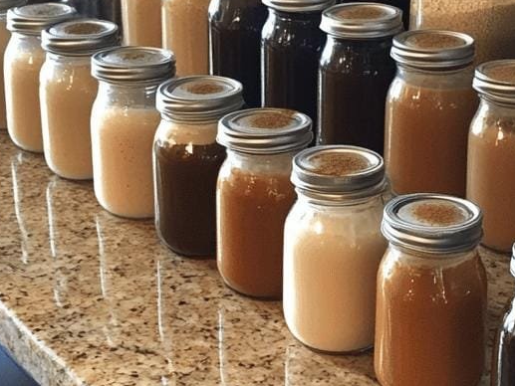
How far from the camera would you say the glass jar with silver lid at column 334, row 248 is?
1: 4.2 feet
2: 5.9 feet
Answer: 1
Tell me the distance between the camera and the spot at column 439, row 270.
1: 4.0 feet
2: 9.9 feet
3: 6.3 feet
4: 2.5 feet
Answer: 1
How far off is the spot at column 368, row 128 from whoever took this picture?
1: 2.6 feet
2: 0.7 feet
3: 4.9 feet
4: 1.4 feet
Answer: 3
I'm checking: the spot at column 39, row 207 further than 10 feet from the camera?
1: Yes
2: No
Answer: 2
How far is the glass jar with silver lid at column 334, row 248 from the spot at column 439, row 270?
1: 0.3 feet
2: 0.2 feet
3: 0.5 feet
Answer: 1
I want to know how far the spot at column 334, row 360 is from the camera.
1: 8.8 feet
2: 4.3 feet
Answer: 2
